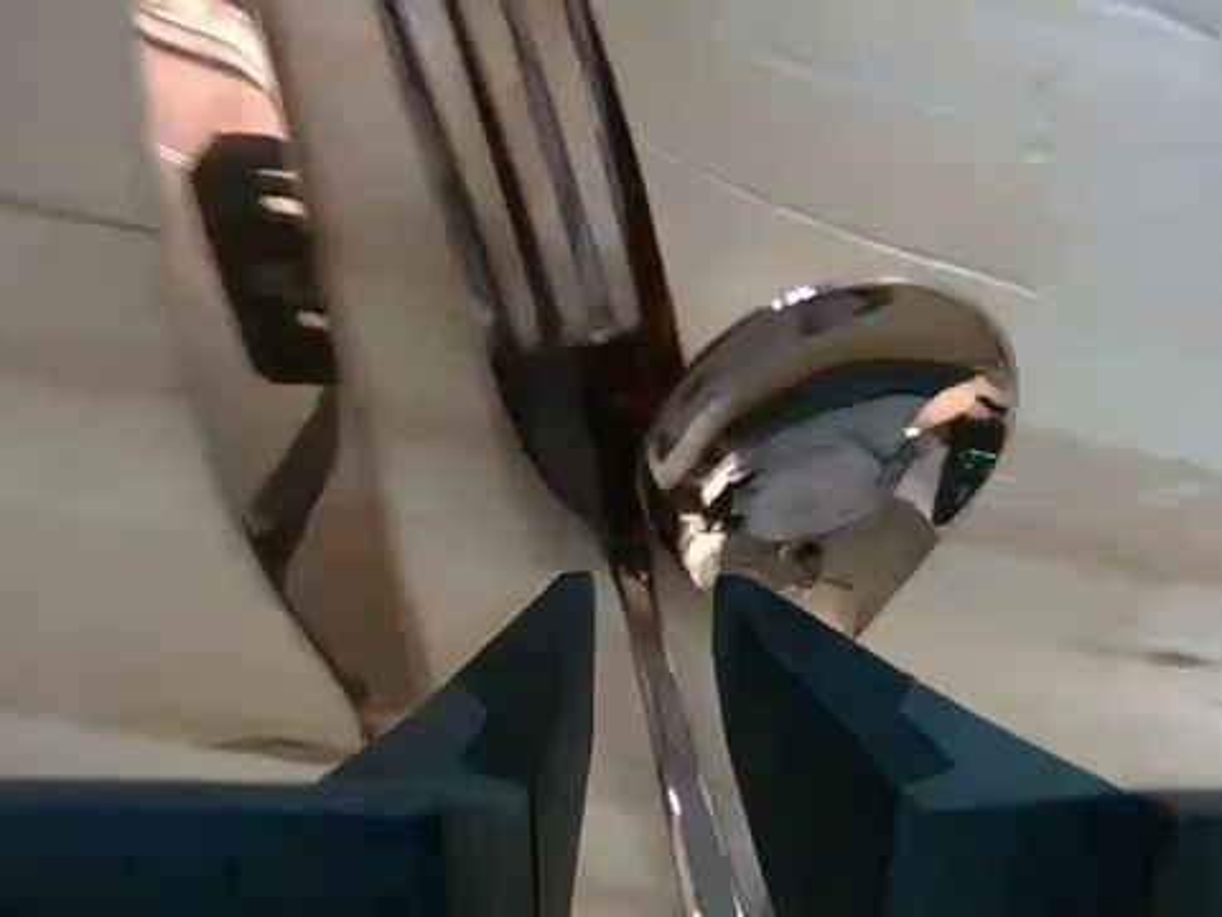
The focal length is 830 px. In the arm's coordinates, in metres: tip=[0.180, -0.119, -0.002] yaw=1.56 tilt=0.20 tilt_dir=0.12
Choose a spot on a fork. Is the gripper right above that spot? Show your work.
Fork: pixel (574, 408)
Spot straight below the gripper: (641, 558)
Error right in the picture: about -0.010 m
Error up in the picture: about 0.024 m
Picture right, in the arm's axes = (cos(yaw), sin(yaw)) = (cos(1.56), sin(1.56)) = (0.011, 1.000)
Picture up, in the arm's axes = (-sin(yaw), cos(yaw)) = (-1.000, 0.011)
Move = error right * picture right + error up * picture up = -0.010 * (0.011, 1.000) + 0.024 * (-1.000, 0.011) = (-0.024, -0.010) m
Target = tip + move = (0.180, -0.119) + (-0.024, -0.010) = (0.156, -0.129) m
Length of the move = sqrt((-0.024)^2 + (-0.010)^2) = 0.026 m
Lined up (within 0.02 m)? 0.026 >= 0.02, so no
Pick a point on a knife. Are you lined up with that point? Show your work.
Knife: pixel (250, 309)
Spot straight below the gripper: (641, 558)
Error right in the picture: about -0.049 m
Error up in the picture: about 0.037 m
Picture right, in the arm's axes = (cos(yaw), sin(yaw)) = (cos(1.56), sin(1.56)) = (0.011, 1.000)
Picture up, in the arm's axes = (-sin(yaw), cos(yaw)) = (-1.000, 0.011)
Move = error right * picture right + error up * picture up = -0.049 * (0.011, 1.000) + 0.037 * (-1.000, 0.011) = (-0.038, -0.049) m
Target = tip + move = (0.180, -0.119) + (-0.038, -0.049) = (0.142, -0.168) m
Length of the move = sqrt((-0.038)^2 + (-0.049)^2) = 0.062 m
Lined up (within 0.02 m)? 0.062 >= 0.02, so no
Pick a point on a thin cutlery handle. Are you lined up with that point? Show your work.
Thin cutlery handle: pixel (645, 638)
Spot straight below the gripper: (641, 558)
Error right in the picture: about 0.001 m
Error up in the picture: about -0.015 m
Picture right, in the arm's axes = (cos(yaw), sin(yaw)) = (cos(1.56), sin(1.56)) = (0.011, 1.000)
Picture up, in the arm's axes = (-sin(yaw), cos(yaw)) = (-1.000, 0.011)
Move = error right * picture right + error up * picture up = 0.001 * (0.011, 1.000) + (-0.015) * (-1.000, 0.011) = (0.015, 0.001) m
Target = tip + move = (0.180, -0.119) + (0.015, 0.001) = (0.195, -0.118) m
Length of the move = sqrt(0.015^2 + 0.001^2) = 0.015 m
Lined up (within 0.02 m)? 0.015 < 0.02, so yes
